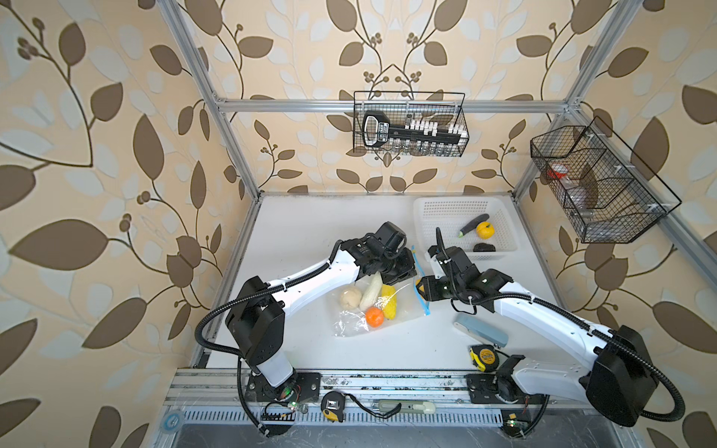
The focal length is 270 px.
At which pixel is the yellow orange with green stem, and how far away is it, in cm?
(485, 230), 102.5 cm
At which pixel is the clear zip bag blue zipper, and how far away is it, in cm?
(369, 305), 87.8 cm
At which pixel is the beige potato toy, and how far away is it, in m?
(351, 298), 0.871 m
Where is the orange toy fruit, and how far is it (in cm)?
(375, 316), 83.6 cm
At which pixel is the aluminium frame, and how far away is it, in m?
(570, 107), 0.911 m
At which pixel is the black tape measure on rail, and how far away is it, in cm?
(333, 402), 70.4 cm
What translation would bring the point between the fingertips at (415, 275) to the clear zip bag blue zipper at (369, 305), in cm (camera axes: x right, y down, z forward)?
-13.2, 11.1, 8.1
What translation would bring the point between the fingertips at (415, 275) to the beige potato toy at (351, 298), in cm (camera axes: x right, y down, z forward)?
-19.1, 8.9, 7.5
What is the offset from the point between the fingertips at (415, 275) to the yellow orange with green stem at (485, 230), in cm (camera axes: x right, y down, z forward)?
30.0, -12.3, 22.9
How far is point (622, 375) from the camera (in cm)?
40.0
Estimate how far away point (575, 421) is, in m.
0.708
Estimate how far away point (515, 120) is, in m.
0.985
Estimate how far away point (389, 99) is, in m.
0.931
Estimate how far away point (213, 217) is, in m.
0.969
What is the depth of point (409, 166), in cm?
114.8
